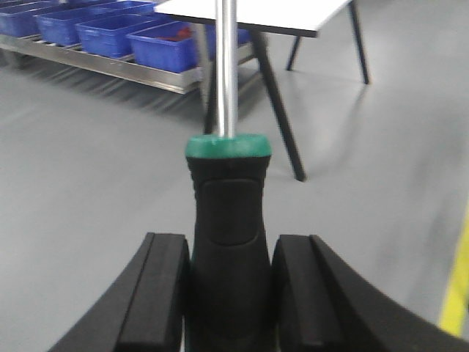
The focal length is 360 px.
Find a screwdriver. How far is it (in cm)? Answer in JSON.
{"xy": [229, 317], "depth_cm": 10.5}
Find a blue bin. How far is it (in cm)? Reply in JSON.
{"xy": [103, 37], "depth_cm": 205.4}
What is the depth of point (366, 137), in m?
1.865
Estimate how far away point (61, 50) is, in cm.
226.2
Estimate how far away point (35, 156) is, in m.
2.000
